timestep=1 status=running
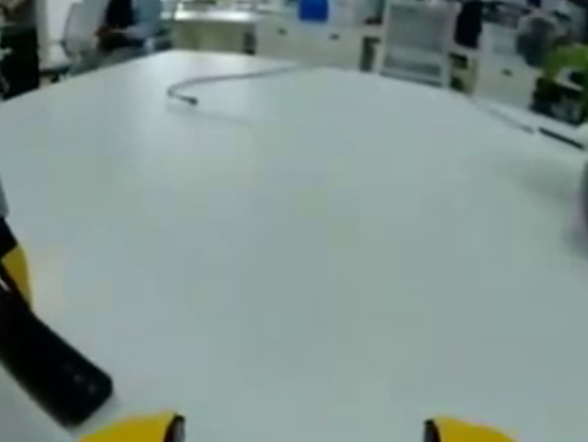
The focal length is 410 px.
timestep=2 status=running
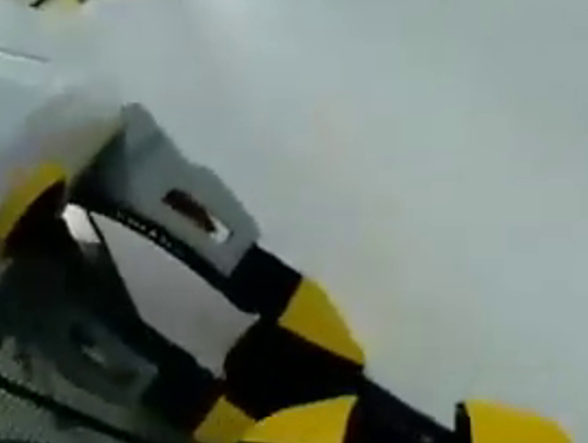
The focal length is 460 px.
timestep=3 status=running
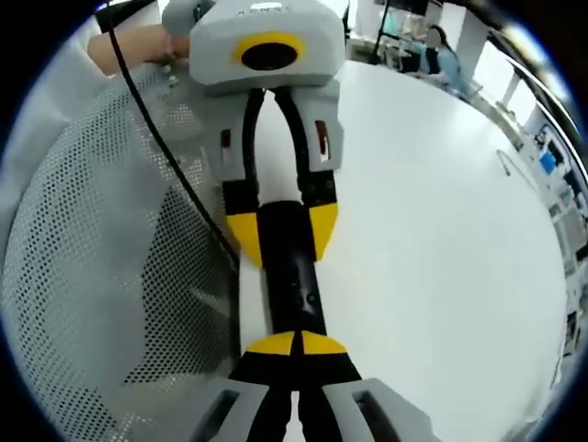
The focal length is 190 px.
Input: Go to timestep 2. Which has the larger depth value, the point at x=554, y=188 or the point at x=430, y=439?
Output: point at x=554, y=188
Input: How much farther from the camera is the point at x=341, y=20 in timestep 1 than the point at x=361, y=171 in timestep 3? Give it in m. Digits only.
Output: 2.815
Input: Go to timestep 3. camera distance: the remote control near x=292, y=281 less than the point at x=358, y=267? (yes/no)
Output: yes
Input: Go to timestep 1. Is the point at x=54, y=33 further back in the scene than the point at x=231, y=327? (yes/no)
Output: yes
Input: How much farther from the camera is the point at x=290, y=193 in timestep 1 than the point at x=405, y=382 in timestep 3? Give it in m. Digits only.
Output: 0.311
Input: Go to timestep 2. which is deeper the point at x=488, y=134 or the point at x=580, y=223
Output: point at x=488, y=134
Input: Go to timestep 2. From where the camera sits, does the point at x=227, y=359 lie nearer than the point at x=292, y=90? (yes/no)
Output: yes
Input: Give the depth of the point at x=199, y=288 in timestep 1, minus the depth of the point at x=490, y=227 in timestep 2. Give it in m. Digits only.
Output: 0.093
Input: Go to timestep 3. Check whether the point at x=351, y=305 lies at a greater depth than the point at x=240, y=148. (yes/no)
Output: yes
